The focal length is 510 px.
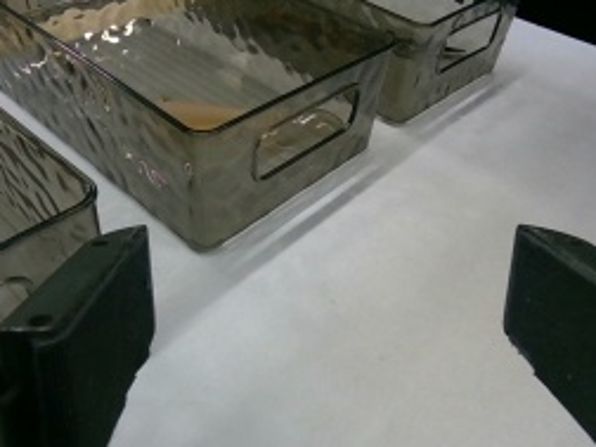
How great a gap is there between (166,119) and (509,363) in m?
0.190

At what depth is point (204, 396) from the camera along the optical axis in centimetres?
21.1

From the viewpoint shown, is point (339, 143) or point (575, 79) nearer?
point (339, 143)

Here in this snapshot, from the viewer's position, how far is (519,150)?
366 millimetres

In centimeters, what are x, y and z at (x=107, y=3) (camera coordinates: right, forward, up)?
(-15.9, 42.2, 18.4)

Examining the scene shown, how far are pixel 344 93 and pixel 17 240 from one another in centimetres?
18.2

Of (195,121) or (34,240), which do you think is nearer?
(34,240)

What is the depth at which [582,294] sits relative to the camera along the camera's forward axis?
0.080 metres

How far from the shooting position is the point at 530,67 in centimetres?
46.4

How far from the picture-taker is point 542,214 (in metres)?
0.318

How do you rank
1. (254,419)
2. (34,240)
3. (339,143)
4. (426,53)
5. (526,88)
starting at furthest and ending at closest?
(526,88), (426,53), (339,143), (254,419), (34,240)

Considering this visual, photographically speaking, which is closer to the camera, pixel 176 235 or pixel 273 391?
pixel 273 391

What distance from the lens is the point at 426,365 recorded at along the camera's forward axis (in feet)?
0.762

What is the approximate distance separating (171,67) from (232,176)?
19.3cm

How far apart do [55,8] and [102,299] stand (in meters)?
0.399

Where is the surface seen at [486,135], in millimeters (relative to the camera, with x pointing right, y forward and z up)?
(137, 375, 64)

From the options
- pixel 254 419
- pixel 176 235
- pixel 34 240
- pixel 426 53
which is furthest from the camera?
pixel 426 53

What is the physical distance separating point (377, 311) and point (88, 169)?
187 mm

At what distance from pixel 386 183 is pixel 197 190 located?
0.444ft

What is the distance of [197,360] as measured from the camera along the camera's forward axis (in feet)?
0.727

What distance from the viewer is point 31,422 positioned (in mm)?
65

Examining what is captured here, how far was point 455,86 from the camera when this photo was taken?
0.406m

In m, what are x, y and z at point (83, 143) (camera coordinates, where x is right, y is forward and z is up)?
(-0.125, 0.297, 0.047)
